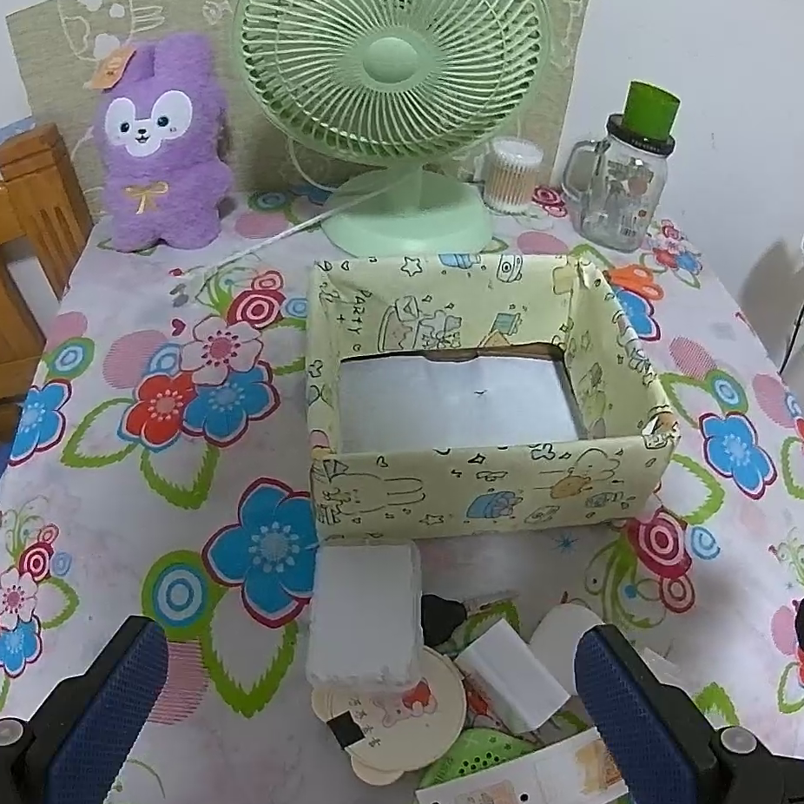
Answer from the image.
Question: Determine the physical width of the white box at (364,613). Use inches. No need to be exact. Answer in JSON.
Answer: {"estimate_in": 2}

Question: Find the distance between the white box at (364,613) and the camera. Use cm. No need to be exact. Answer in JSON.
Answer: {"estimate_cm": 27}

